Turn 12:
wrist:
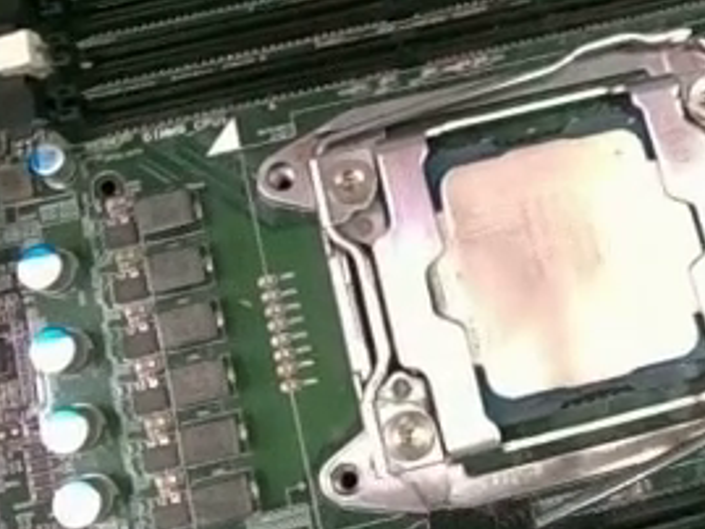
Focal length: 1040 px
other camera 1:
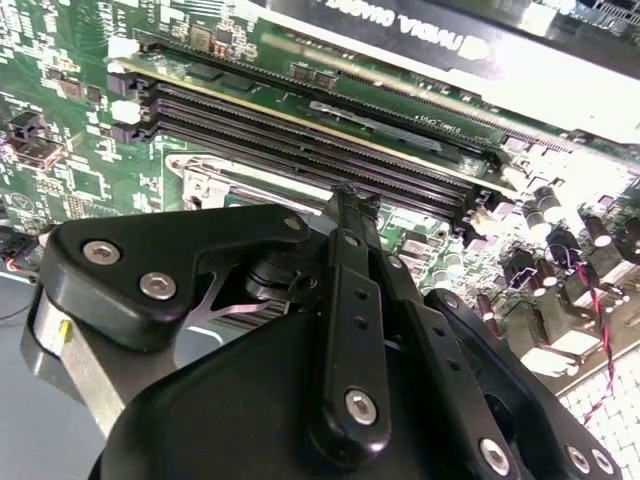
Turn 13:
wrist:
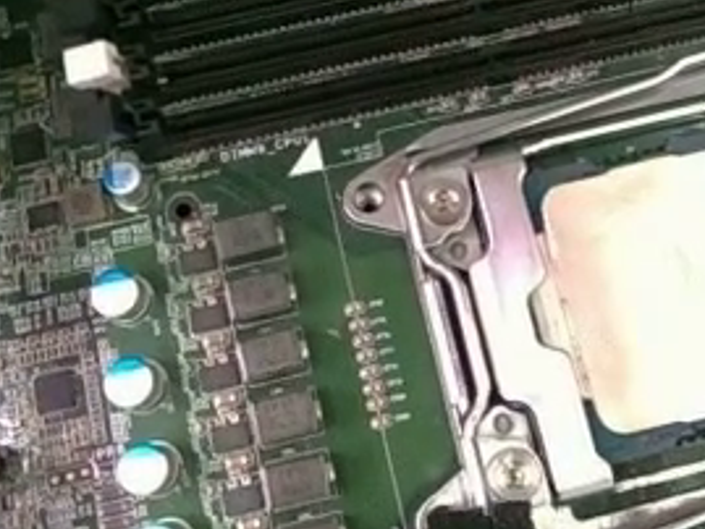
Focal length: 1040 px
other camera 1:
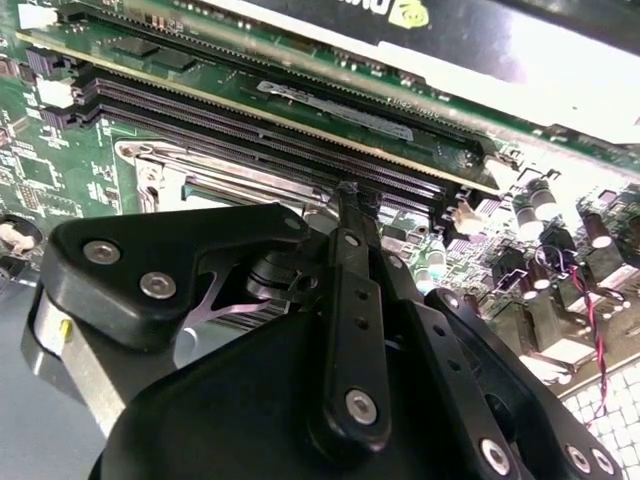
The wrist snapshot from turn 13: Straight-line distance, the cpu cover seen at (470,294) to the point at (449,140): 28 mm.
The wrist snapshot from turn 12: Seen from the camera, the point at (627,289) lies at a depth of 184 mm.
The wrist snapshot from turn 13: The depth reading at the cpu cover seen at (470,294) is 176 mm.
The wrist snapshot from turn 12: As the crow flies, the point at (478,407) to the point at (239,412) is 42 mm.
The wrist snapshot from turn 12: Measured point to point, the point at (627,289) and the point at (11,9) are 120 mm apart.
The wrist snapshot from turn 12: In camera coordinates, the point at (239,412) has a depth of 191 mm.
